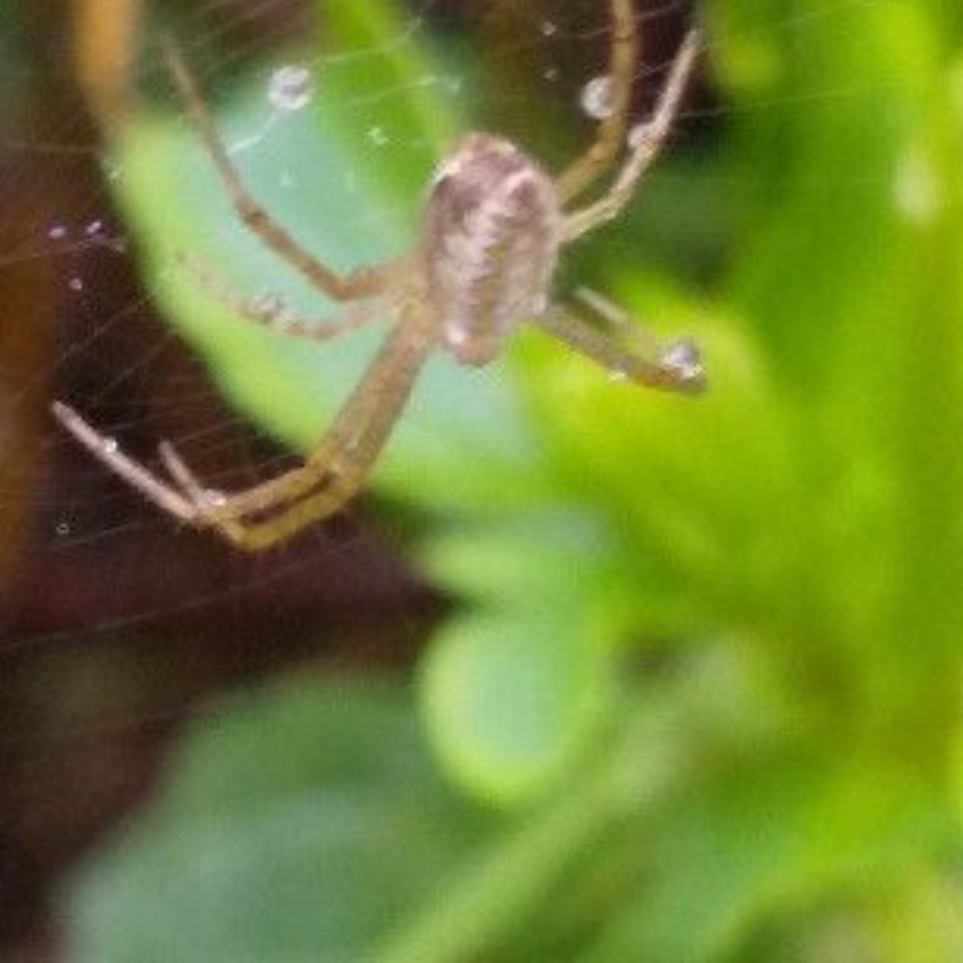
What does the spider at <437, 287> measure across in centimeters? 1.6
depth from camera for the spider at <437, 287>
Use centimeters. 9.8
